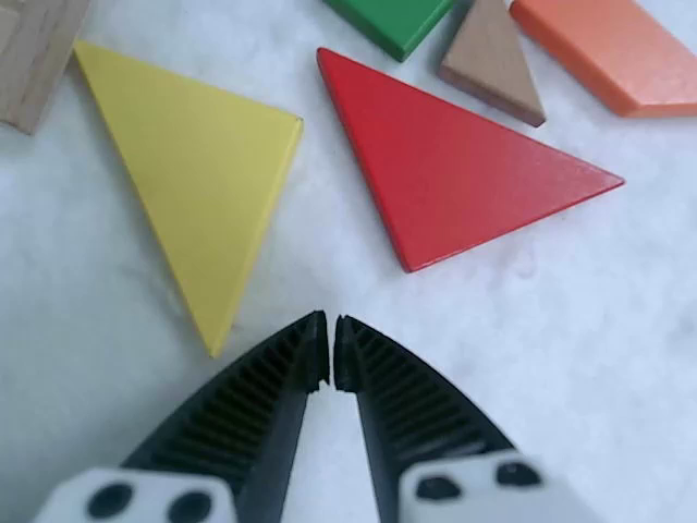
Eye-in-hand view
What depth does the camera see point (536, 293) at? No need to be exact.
14 cm
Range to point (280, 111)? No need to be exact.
13 cm
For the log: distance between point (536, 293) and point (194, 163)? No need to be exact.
10 cm
